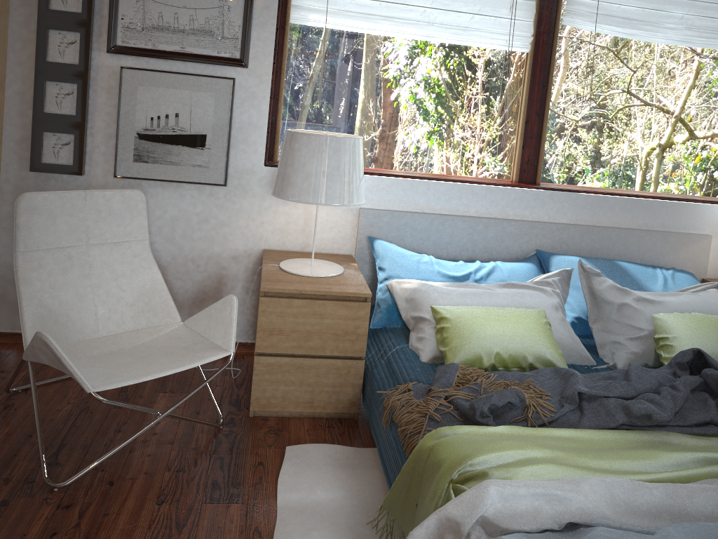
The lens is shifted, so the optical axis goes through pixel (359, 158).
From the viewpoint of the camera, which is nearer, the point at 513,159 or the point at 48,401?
the point at 48,401

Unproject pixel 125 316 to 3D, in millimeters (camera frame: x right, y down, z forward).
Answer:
(-901, 609, 2364)

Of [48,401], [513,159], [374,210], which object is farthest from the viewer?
[513,159]

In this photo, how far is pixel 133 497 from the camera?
1826 mm

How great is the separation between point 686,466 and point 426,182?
164 cm

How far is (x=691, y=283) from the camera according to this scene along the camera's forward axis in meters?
3.00

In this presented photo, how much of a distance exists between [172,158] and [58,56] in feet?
2.16

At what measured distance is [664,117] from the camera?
330cm

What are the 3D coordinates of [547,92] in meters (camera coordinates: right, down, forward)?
(0.98, -0.34, 3.18)

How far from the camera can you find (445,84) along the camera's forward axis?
3.12m

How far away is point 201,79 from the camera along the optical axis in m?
2.78

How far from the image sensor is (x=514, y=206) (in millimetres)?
3081

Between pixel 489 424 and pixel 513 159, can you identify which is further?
pixel 513 159

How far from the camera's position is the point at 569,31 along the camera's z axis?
3.18m

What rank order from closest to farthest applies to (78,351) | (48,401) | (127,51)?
(78,351), (48,401), (127,51)

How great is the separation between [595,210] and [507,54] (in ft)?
3.02

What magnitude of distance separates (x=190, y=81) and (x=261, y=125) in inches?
14.7

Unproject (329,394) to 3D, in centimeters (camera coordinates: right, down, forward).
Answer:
(-12, 92, 237)

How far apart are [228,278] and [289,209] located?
0.44 metres

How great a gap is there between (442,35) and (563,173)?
985 mm

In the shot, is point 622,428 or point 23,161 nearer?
point 622,428

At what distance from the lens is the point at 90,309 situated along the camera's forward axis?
2289 millimetres

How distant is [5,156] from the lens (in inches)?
107
